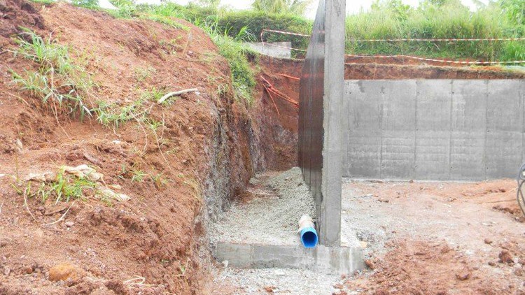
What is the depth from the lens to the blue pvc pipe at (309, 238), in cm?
441.8
